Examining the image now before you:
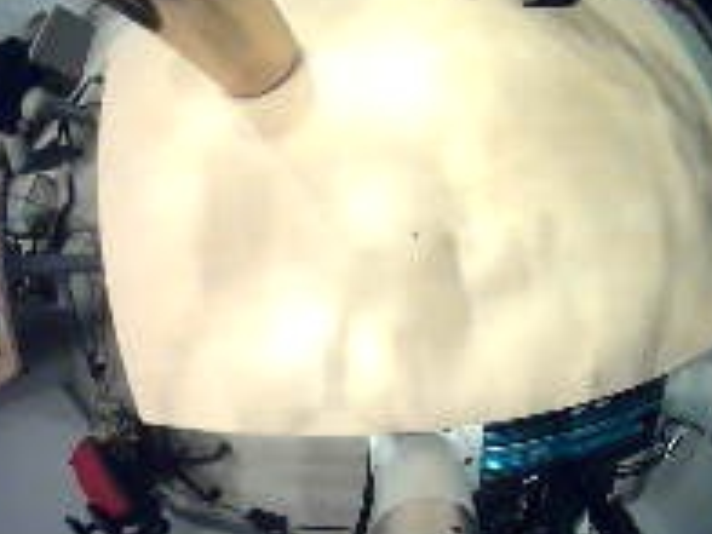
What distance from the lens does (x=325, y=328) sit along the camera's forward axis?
0.28 metres

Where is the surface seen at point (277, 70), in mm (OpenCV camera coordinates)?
(-74, -217, 256)

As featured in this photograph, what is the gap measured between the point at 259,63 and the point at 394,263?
24.5 centimetres

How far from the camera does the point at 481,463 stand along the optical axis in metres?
0.26

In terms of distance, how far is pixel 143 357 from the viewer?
11.99 inches

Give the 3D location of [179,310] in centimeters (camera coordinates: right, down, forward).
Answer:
(-22.5, 5.1, 30.0)

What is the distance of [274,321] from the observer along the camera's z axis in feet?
0.93

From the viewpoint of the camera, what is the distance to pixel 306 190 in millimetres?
281

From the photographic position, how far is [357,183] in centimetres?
27.4

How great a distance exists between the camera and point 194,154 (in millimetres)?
298

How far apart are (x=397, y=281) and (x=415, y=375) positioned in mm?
98

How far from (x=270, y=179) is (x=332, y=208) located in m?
0.08

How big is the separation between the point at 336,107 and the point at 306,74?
0.06 metres

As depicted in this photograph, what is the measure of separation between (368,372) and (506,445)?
0.20 metres

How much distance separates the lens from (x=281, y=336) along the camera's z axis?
0.28 meters

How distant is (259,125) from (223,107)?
0.210 feet

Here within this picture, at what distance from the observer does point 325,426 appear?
27.1 centimetres

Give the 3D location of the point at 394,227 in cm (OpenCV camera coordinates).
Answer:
(3.8, -3.9, 27.0)
